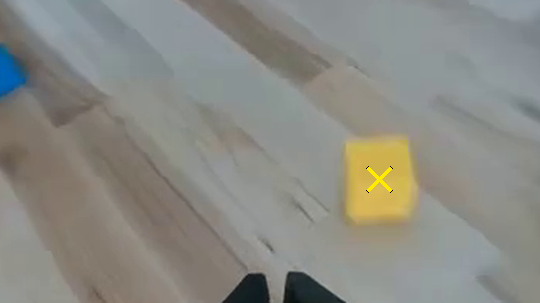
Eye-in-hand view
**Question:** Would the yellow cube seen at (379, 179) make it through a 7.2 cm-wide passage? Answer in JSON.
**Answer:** {"value": true}

